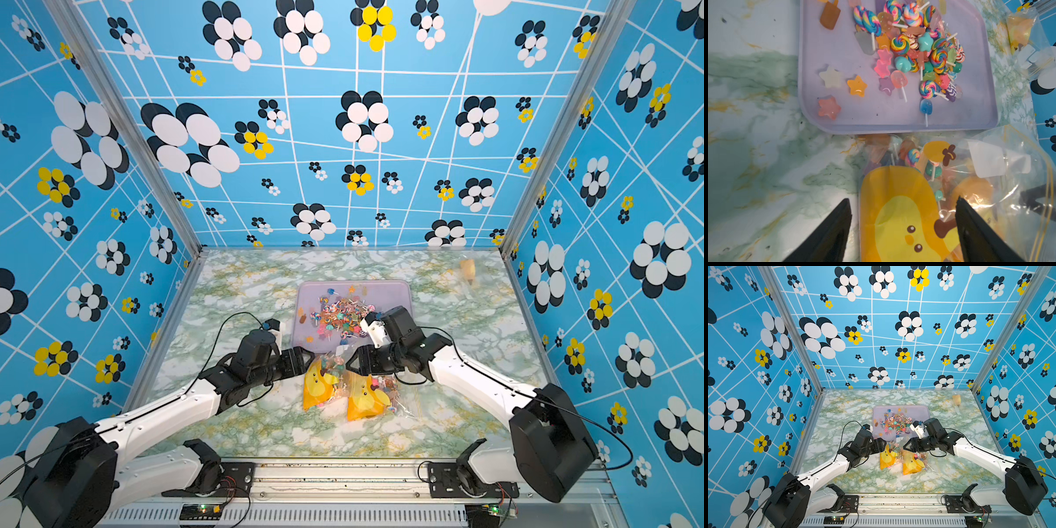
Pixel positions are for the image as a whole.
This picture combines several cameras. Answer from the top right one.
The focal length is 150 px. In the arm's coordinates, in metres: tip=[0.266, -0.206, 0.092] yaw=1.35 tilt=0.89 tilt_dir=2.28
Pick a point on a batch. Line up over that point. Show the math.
Batch: pixel (910, 156)
Spot straight below the gripper: (864, 189)
Error right in the picture: about 0.047 m
Error up in the picture: about 0.029 m
Picture right, in the arm's axes = (cos(yaw), sin(yaw)) = (cos(1.35), sin(1.35)) = (0.219, 0.976)
Picture up, in the arm's axes = (-sin(yaw), cos(yaw)) = (-0.976, 0.219)
Move = error right * picture right + error up * picture up = 0.047 * (0.219, 0.976) + 0.029 * (-0.976, 0.219) = (-0.018, 0.052) m
Target = tip + move = (0.266, -0.206) + (-0.018, 0.052) = (0.248, -0.154) m
Distance to move = sqrt((-0.018)^2 + 0.052^2) = 0.055 m
Lined up before the move (within 0.02 m)? 0.055 >= 0.02, so no
